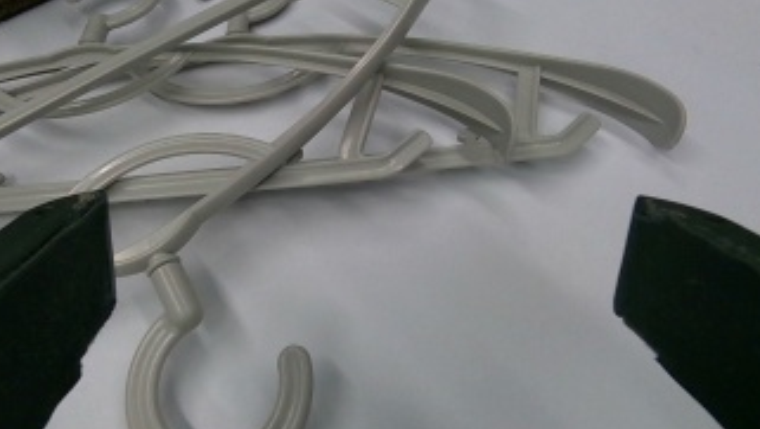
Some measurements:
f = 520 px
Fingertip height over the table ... 102 mm
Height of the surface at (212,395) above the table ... 0 mm
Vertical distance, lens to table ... 196 mm
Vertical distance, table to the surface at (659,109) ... 18 mm
